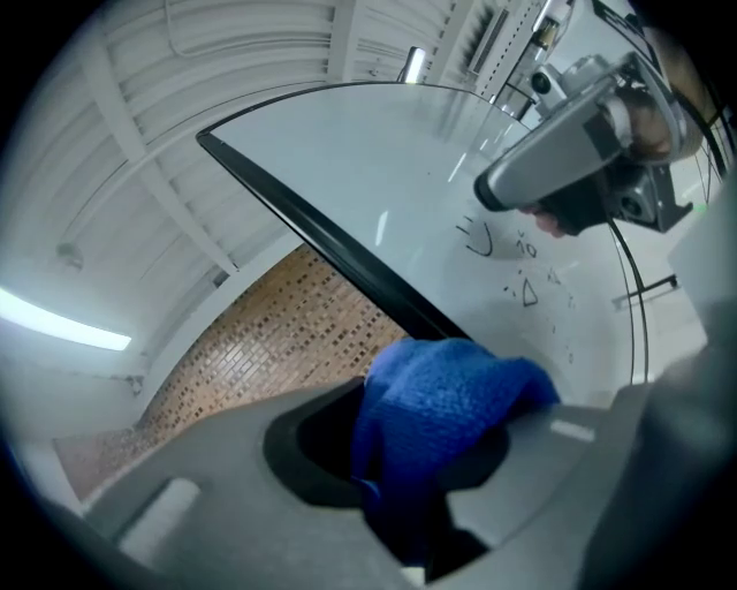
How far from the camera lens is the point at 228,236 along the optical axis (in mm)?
1287

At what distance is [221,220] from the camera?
114.2 centimetres

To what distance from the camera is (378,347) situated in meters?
1.477

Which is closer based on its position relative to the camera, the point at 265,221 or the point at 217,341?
the point at 217,341

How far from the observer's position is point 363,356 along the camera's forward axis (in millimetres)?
1418

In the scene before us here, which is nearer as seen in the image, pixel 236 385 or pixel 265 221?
pixel 236 385

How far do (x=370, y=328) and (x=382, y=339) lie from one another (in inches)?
5.74

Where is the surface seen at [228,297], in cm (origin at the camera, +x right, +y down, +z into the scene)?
(-132.5, 4.9, 128.7)

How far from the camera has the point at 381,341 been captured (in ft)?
4.926

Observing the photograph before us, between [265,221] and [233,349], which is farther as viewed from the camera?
[265,221]

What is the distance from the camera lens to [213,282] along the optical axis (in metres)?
1.286

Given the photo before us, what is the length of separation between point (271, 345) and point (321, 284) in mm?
687

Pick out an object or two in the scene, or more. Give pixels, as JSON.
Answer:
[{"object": "blue cloth", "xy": [445, 398]}]

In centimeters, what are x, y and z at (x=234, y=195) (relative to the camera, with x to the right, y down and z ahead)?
(-121.6, -83.3, 113.0)

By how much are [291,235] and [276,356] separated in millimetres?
1175

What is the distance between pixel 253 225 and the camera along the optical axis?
1486mm

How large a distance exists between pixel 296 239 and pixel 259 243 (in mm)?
382

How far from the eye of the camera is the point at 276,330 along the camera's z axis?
1.320 m
